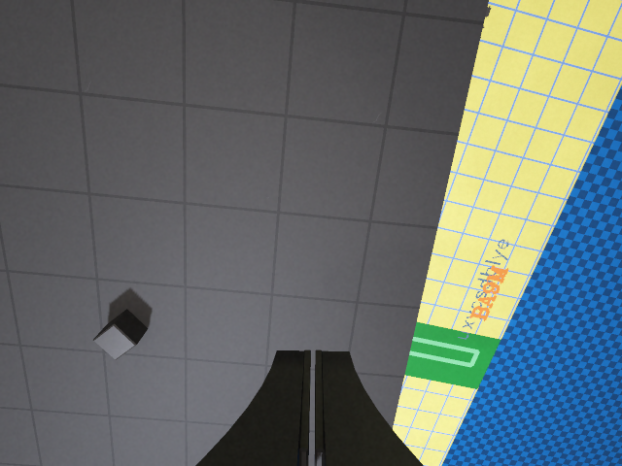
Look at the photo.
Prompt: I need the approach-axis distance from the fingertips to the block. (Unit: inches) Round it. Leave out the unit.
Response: 5

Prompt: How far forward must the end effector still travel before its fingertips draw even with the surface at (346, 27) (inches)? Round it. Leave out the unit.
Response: 6

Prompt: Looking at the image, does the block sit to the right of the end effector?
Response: No

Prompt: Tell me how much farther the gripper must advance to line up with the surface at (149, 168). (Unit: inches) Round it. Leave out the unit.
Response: 6

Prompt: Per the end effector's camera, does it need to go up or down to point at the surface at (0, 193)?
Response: up

